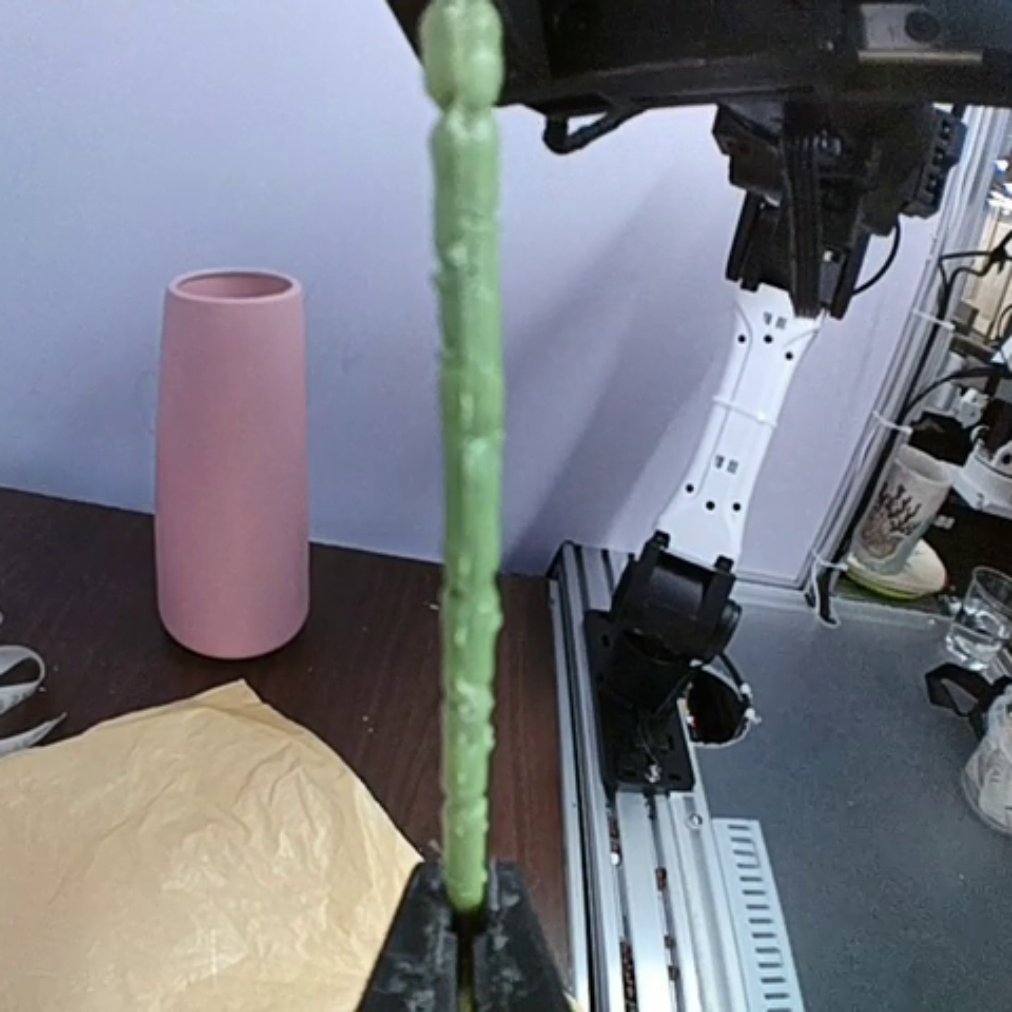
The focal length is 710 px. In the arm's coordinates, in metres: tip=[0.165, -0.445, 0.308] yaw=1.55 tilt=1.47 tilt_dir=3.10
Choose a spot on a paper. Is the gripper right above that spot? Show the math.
Paper: at (176, 859)
Going straight down, the gripper lands: below the picture
Error right in the picture ≈ -0.130 m
Error up in the picture ≈ 0.155 m
Picture right, in the arm's axes = (cos(yaw), sin(yaw)) = (cos(1.55), sin(1.55)) = (0.021, 1.000)
Picture up, in the arm's axes = (-sin(yaw), cos(yaw)) = (-1.000, 0.021)
Move = error right × picture right + error up × picture up = -0.130 × (0.021, 1.000) + 0.155 × (-1.000, 0.021) = (-0.158, -0.127) m
Target = tip + move = (0.165, -0.445) + (-0.158, -0.127) = (0.007, -0.572) m
Distance to move = √((-0.158)² + (-0.127)²) = 0.203 m
Lined up (within 0.02 m)? 0.203 ≥ 0.02, so no
